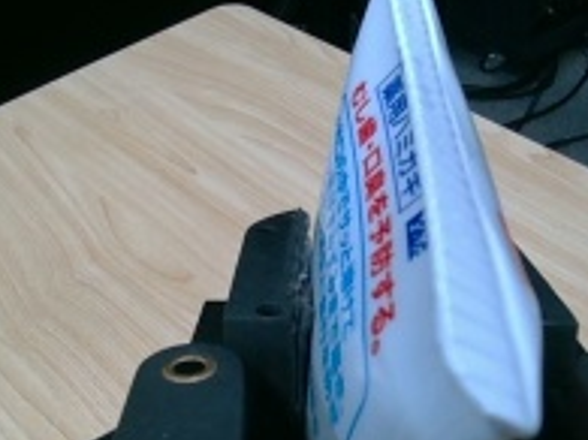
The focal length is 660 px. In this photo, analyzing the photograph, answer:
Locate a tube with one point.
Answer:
(420, 260)

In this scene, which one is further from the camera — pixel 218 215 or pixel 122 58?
pixel 122 58

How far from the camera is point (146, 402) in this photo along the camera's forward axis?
0.227 ft

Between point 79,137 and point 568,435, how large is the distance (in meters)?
0.45

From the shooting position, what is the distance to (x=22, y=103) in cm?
51.2

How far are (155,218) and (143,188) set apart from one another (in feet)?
0.10

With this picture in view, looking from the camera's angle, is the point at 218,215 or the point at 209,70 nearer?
the point at 218,215

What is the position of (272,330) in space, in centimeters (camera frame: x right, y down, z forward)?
(-0.3, 1.4, 8.1)

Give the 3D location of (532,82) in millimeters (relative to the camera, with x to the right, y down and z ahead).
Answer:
(580, -333, 1584)

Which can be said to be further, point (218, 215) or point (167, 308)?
point (218, 215)

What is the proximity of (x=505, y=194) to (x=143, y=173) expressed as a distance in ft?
0.77

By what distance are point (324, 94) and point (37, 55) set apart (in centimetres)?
68.5

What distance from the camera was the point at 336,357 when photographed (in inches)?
3.00

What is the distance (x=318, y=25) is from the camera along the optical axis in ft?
4.96

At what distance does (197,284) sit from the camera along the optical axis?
366 mm

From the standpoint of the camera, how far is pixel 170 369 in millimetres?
76

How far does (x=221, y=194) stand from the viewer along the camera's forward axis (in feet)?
1.38

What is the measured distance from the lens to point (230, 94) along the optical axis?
50.3cm
